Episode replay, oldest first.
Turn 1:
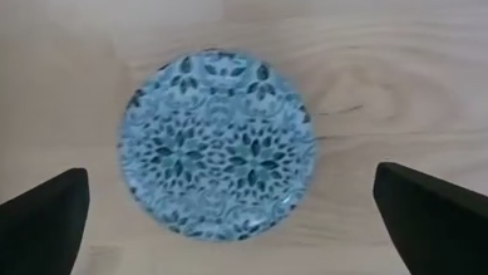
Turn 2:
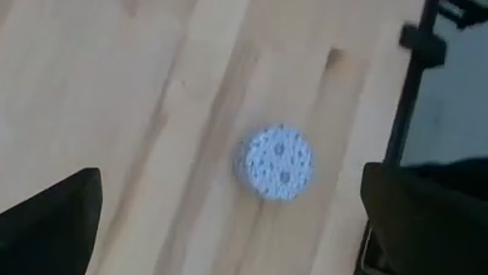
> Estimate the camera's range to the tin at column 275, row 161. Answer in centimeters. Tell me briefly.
Its depth is about 32.9 centimetres.
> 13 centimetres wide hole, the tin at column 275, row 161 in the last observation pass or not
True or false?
true
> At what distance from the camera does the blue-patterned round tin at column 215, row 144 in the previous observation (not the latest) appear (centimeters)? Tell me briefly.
Around 12.7 centimetres.
